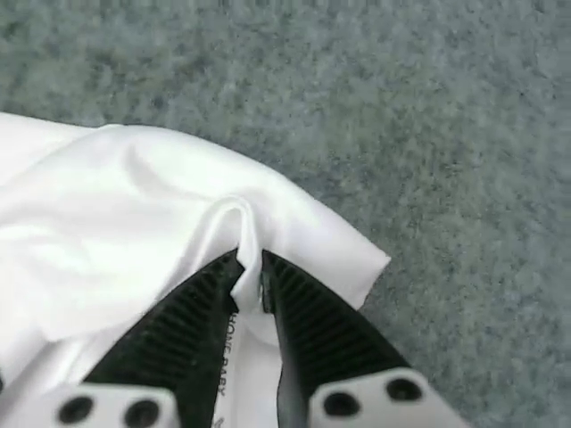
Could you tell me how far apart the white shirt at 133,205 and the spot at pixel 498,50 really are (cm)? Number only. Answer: 19.1
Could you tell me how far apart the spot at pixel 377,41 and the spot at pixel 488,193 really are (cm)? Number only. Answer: 8.9
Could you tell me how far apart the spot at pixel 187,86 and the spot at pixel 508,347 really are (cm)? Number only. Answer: 18.6
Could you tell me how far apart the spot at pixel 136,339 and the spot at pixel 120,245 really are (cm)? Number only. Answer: 4.4
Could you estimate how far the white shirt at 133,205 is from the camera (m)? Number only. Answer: 0.129
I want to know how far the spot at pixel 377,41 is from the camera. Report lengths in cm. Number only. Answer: 18.1
